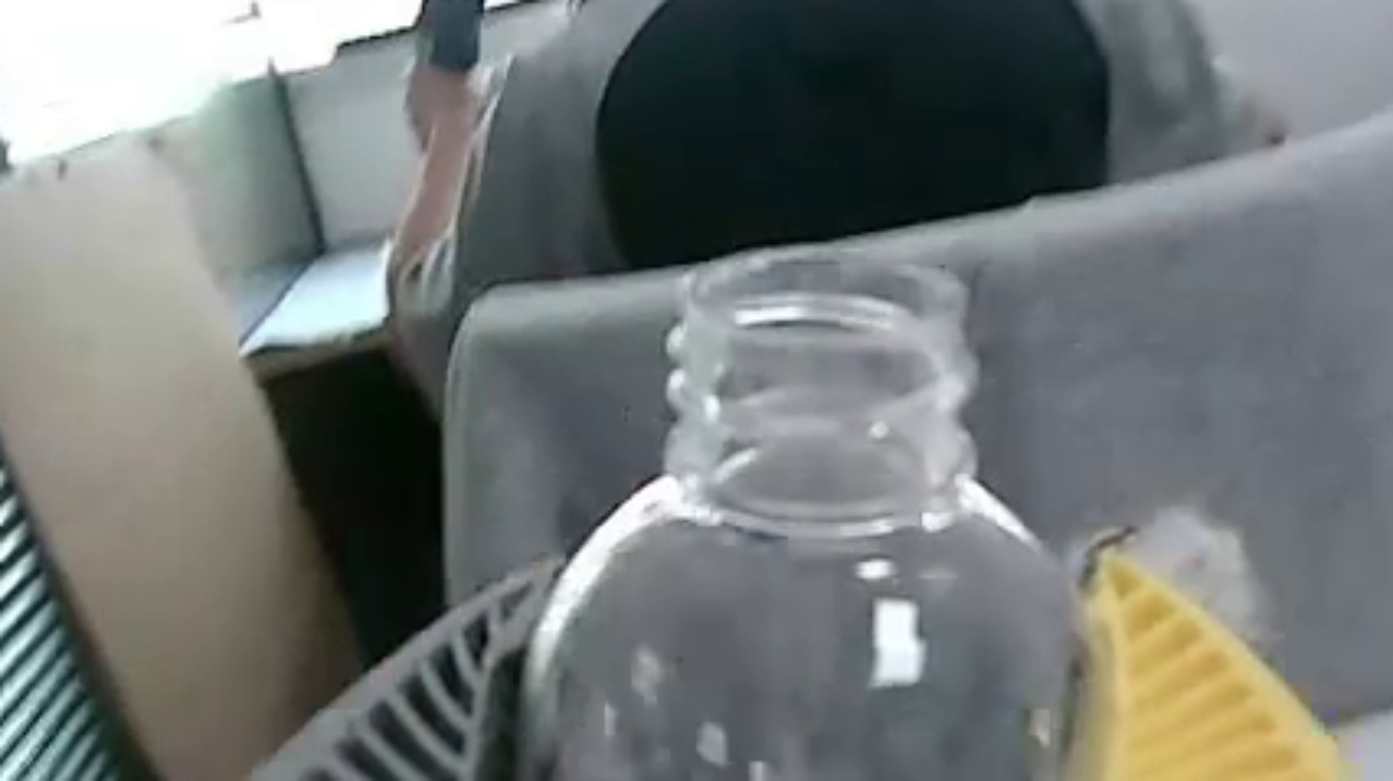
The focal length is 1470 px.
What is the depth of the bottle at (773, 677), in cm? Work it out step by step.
Actual size ~ 3.8 cm
Opposite edges: (528, 674), (1074, 682)
Size in the image = sqrt((1074 - 528)**2 + (682 - 674)**2) = 546 px
Depth = focal length * actual size / size in the image = 1470 * 3.8 / 546 = 10.2 cm
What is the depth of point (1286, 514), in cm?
51.9
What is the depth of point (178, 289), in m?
1.51
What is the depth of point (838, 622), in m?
0.10
